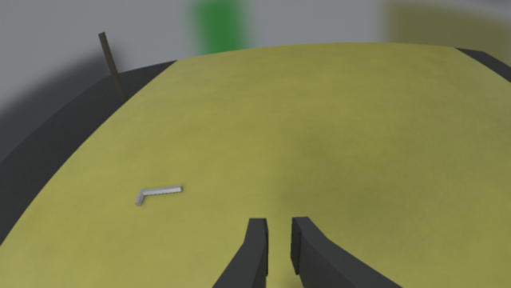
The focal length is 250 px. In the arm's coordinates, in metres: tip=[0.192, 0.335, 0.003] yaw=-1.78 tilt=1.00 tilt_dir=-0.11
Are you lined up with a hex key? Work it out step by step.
Hex key: pixel (156, 193)
Where the gripper would land, going straight down: (285, 284)
Offset right in the image ≈ -0.128 m
Offset up in the image ≈ 0.106 m
Image right, in the arm's axes = (cos(yaw), sin(yaw)) = (cos(-1.78), sin(-1.78)) = (-0.208, -0.978)
Image up, in the arm's axes = (-sin(yaw), cos(yaw)) = (0.978, -0.208)
Move = offset right × image right + offset up × image up = -0.128 × (-0.208, -0.978) + 0.106 × (0.978, -0.208) = (0.130, 0.103) m
Target = tip + move = (0.192, 0.335) + (0.130, 0.103) = (0.322, 0.438) m
Length of the move = √(0.130² + 0.103²) = 0.166 m
Lined up (within 0.02 m)? 0.166 ≥ 0.02, so no
